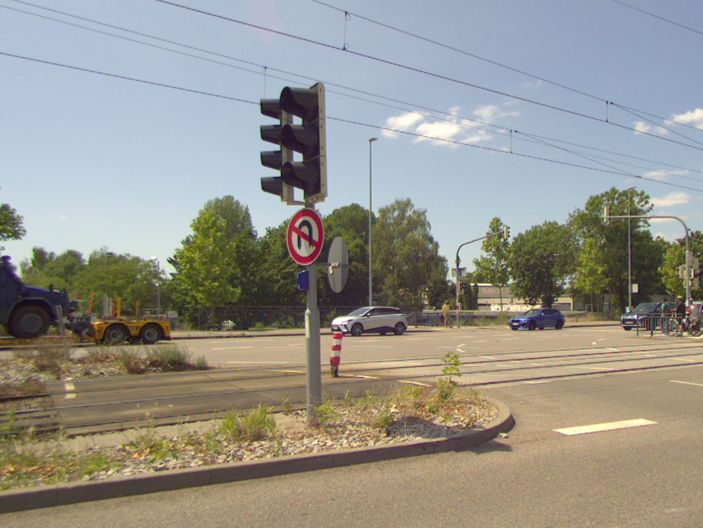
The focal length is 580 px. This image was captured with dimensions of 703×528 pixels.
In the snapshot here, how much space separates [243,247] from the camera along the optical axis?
6100 cm

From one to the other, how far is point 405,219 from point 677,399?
6553cm

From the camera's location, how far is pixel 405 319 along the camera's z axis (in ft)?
103

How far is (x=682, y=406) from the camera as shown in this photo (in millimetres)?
7045

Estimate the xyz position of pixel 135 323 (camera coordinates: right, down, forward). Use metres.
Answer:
(-8.41, 2.28, 23.48)

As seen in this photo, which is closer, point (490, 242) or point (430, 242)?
point (490, 242)

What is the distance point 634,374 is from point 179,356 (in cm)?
909

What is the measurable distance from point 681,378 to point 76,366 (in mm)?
11571

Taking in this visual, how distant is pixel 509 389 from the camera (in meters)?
8.25

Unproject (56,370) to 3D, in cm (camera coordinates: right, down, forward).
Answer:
(-552, 194, 1137)

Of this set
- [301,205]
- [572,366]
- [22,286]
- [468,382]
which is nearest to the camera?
[301,205]

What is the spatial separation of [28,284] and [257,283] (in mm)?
38600

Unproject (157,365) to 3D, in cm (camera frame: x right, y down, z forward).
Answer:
(-393, 201, 1214)

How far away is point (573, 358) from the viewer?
1284 cm

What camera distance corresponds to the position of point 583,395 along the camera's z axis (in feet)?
25.8

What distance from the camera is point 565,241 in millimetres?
75153

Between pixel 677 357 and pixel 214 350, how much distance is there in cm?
1183

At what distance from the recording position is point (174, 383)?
9357mm

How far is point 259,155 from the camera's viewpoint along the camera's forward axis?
6.31m

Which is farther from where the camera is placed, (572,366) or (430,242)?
(430,242)

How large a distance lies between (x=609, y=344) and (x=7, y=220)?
27.0 m

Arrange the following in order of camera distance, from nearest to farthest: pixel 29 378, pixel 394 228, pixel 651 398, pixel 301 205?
pixel 301 205 < pixel 651 398 < pixel 29 378 < pixel 394 228

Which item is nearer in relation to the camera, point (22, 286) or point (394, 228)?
point (22, 286)
